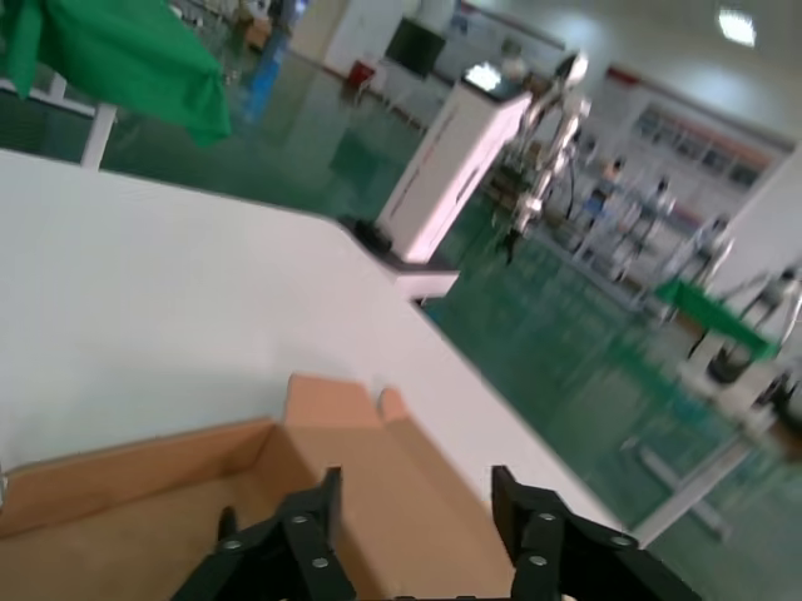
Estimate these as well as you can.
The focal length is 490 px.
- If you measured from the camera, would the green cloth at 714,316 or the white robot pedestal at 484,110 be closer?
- The white robot pedestal.
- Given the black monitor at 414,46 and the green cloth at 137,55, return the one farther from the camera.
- The black monitor.
